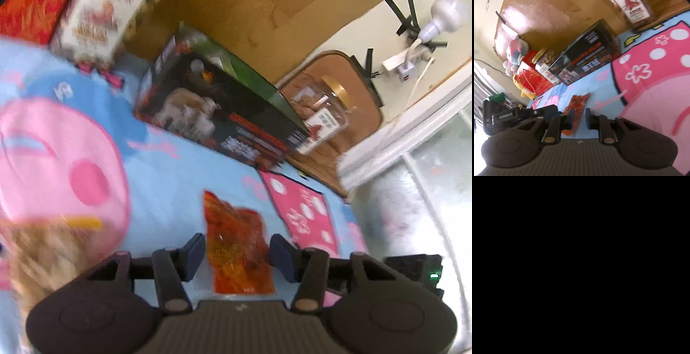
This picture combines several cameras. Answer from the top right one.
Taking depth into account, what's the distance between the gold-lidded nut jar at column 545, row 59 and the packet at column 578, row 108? 10.3 inches
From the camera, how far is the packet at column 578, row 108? 7.4 inches
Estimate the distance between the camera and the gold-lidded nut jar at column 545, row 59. 14.3 inches
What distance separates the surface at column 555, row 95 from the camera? 13.7 inches
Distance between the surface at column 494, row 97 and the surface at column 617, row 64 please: 41.0 inches
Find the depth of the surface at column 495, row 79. 26.0 inches
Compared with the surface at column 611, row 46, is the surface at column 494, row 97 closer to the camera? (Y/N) N
